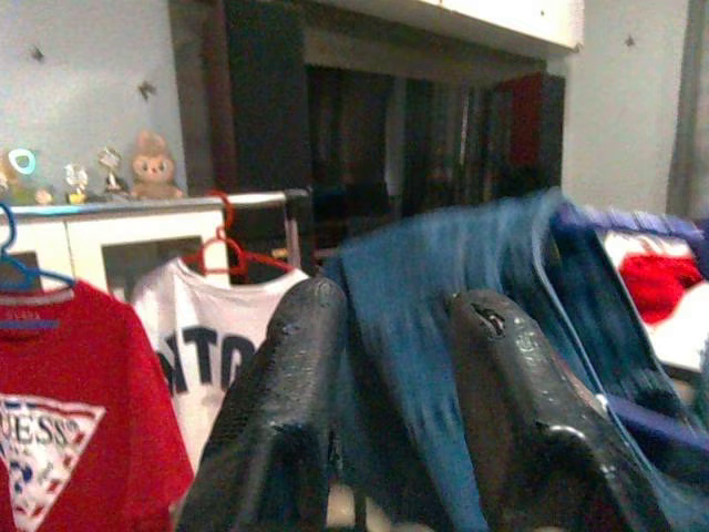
<question>the camera and pixel x=175, y=218 less than 200 centimetres apart?</question>
<answer>yes</answer>
<question>Please report the distance between the lens and pixel x=182, y=283. A rough figure will do. Use a full sentence.</question>
<answer>In camera coordinates, pixel x=182, y=283 has a depth of 69 centimetres.</answer>
<question>Given 40 centimetres, is pixel x=205, y=400 nearer the camera than that?</question>
<answer>no</answer>
